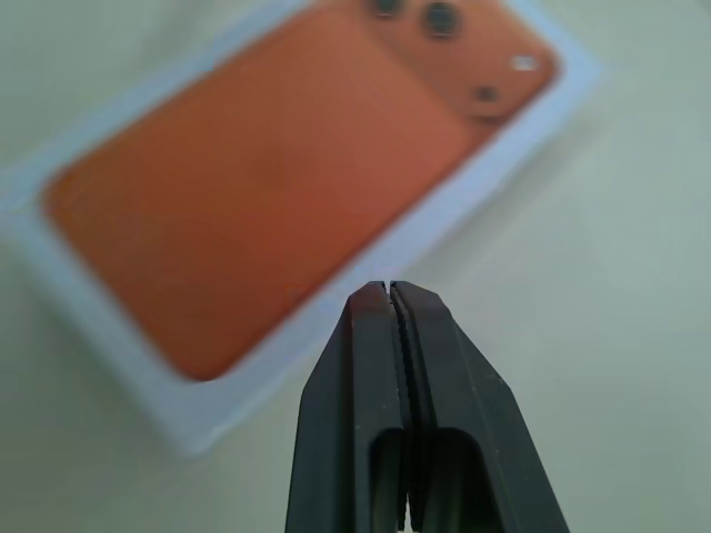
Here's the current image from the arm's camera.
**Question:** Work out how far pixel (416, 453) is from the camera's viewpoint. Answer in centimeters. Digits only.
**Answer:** 6.2

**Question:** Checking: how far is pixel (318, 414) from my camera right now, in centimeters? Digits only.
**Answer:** 6.3

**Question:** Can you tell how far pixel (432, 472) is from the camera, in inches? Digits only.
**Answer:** 2.4

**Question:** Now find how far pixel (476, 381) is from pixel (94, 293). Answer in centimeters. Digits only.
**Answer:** 10.5

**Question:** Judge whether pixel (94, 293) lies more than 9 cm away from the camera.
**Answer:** Yep.

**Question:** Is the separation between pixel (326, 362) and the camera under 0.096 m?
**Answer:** Yep.

